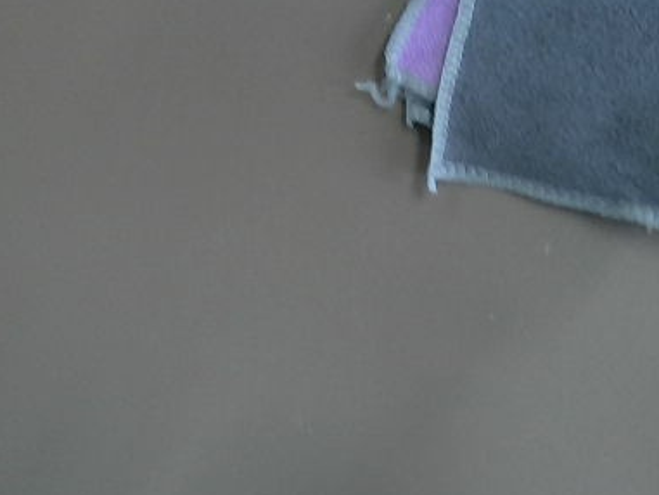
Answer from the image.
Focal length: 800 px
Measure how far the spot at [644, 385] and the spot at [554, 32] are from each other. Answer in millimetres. 132
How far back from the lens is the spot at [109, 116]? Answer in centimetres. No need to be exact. 31
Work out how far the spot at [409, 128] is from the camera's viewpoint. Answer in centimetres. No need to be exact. 29
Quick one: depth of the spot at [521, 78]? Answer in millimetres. 274
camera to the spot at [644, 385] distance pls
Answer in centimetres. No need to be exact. 28
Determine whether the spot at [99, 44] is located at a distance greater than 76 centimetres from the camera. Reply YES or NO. NO
